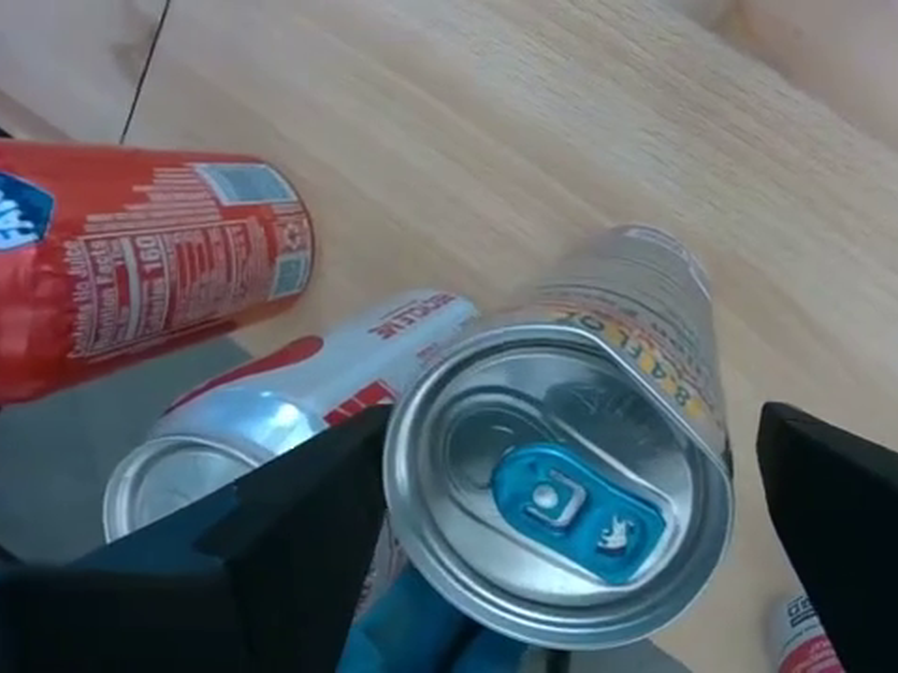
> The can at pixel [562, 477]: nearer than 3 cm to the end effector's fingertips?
Yes.
